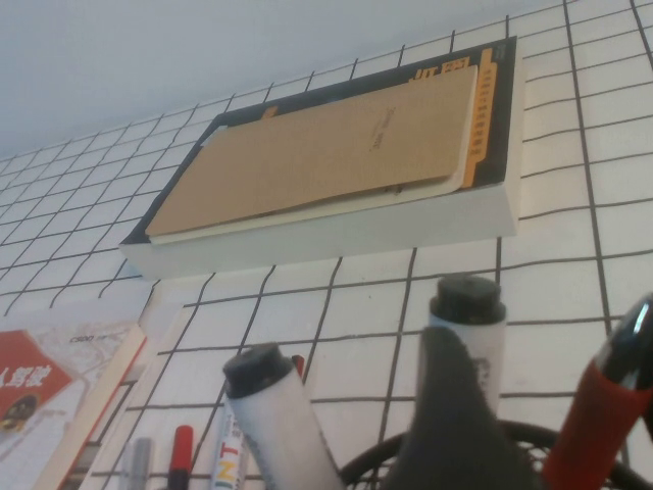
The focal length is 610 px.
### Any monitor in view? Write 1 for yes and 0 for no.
0

### which is deeper the black-capped pen at pixel (x=468, y=311) or the spot at pixel (x=593, y=327)
The spot at pixel (x=593, y=327).

### Where in the image do you see a white marker, and how far from the camera (in millimeters)?
(x=270, y=409), 124 millimetres

